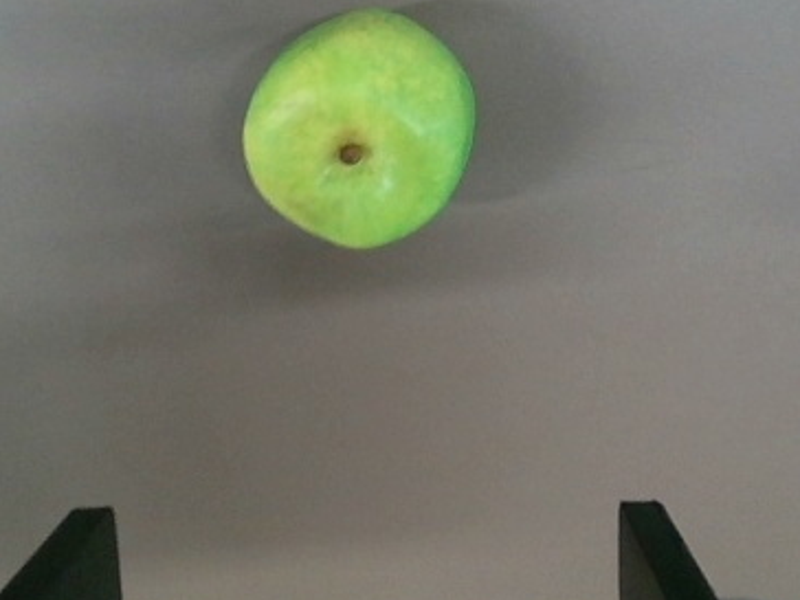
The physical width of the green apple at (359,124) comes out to 7.4 centimetres.
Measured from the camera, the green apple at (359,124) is 27.8 centimetres away.
